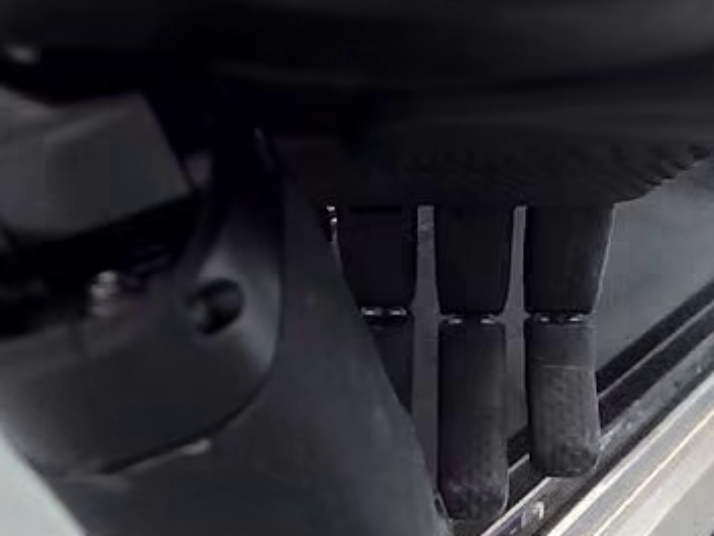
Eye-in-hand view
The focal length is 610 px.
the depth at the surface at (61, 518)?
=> The camera is 9.8 centimeters from the surface at (61, 518).
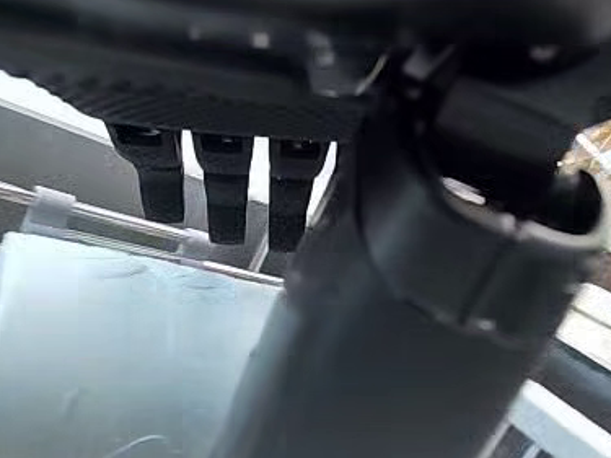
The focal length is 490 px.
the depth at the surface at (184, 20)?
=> The camera is 5.0 centimeters from the surface at (184, 20).
